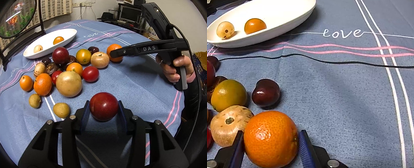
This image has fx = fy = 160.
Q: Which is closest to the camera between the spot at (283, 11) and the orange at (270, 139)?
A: The orange at (270, 139) is closer to the camera.
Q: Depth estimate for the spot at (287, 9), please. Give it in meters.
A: I'd say 0.335 m.
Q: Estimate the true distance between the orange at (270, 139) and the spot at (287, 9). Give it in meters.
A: Best guess: 0.320 m.
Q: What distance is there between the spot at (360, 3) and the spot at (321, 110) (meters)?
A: It comes to 0.288 m.
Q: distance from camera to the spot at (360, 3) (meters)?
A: I'd estimate 0.313 m.
